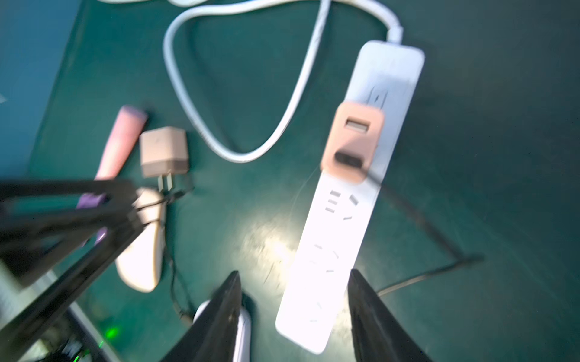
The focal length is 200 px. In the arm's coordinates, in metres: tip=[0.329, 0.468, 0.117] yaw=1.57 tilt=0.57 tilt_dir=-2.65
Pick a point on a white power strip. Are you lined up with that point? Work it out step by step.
White power strip: at (389, 64)
Spot straight below the gripper: (321, 242)
Offset right in the image ≈ 0.049 m
Offset up in the image ≈ 0.124 m
Image right, in the arm's axes = (cos(yaw), sin(yaw)) = (cos(1.57), sin(1.57)) = (0.001, 1.000)
Image up, in the arm's axes = (-sin(yaw), cos(yaw)) = (-1.000, 0.001)
Move = offset right · image right + offset up · image up = 0.049 · (0.001, 1.000) + 0.124 · (-1.000, 0.001) = (-0.124, 0.049) m
Target = tip + move = (0.329, 0.468) + (-0.124, 0.049) = (0.205, 0.517) m
Distance to move = √((-0.124)² + 0.049²) = 0.133 m
Lined up (within 0.02 m)? 0.133 ≥ 0.02, so no
